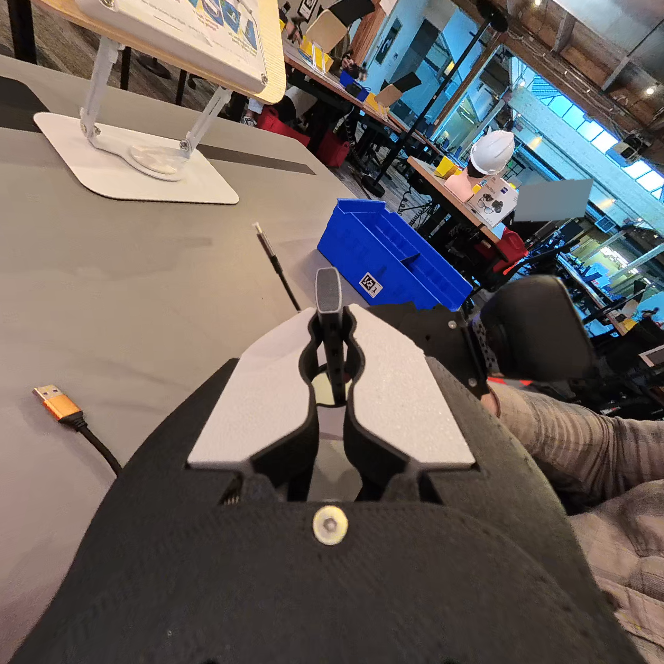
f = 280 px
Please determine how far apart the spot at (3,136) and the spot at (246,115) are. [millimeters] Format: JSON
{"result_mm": 2931}

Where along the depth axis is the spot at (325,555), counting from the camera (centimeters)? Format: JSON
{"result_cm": 4.5}

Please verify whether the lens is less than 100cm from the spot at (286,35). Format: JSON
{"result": false}

